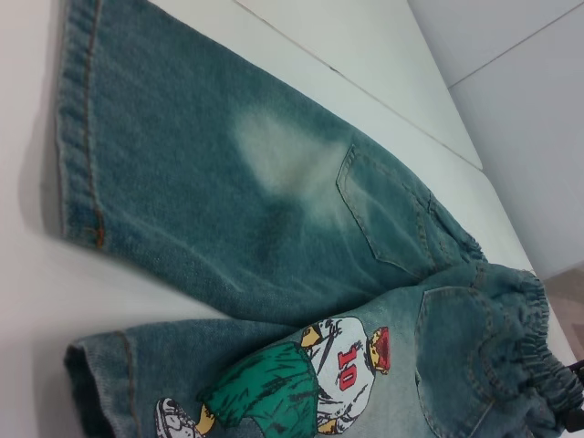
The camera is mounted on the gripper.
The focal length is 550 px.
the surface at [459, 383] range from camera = 43.6 centimetres.
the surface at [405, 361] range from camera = 35.0 centimetres.
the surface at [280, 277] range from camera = 31.3 centimetres.
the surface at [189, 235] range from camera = 27.7 centimetres.
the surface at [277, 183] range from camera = 36.5 centimetres.
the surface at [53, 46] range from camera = 26.7 centimetres.
